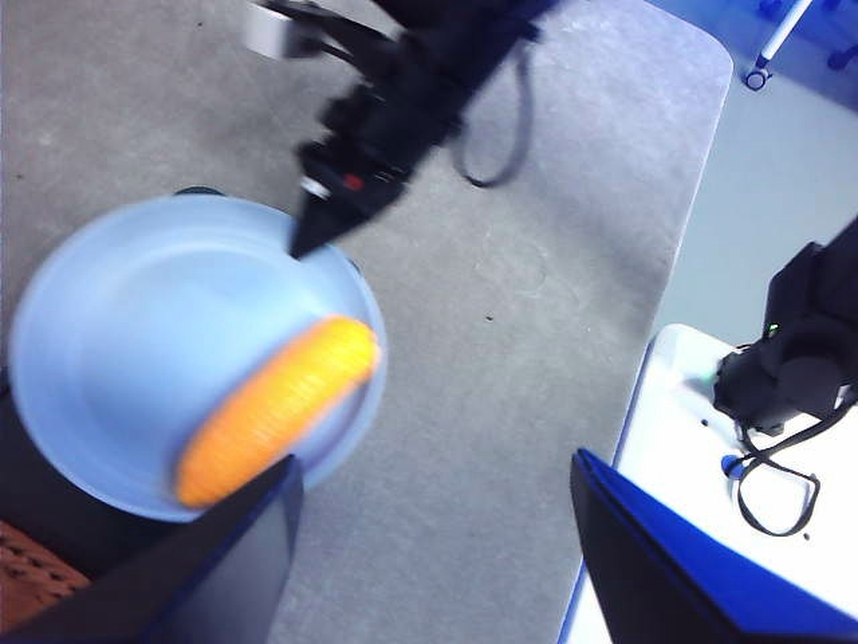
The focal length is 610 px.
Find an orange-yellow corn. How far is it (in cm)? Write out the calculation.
Location: (319, 368)
Opposite edges: (178, 495), (365, 326)
Size in pixels = √((365 - 178)² + (495 - 326)²) = 252 px
Real size ≈ 14.7 cm
Distance from the camera = focal length · real size / size in pixels = 610 · 14.7 / 252 = 35.6 cm
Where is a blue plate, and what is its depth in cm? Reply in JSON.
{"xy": [165, 301], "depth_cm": 38.7}
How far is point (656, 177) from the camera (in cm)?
61.8
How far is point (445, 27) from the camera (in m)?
0.330
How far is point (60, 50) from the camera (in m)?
0.540
